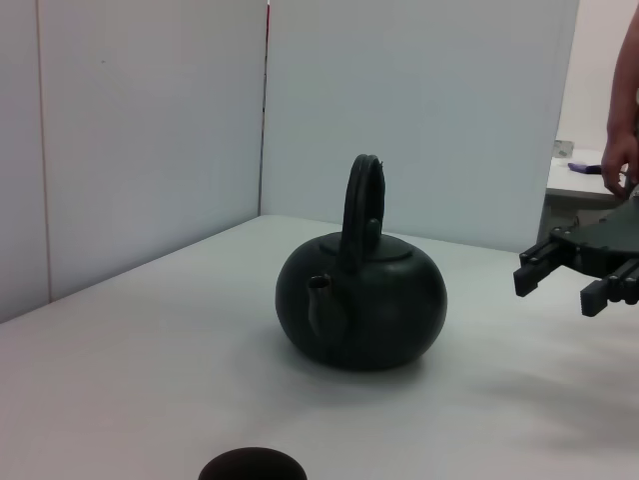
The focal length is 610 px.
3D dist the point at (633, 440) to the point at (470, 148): 49 cm
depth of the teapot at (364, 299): 42 cm
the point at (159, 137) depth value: 68 cm
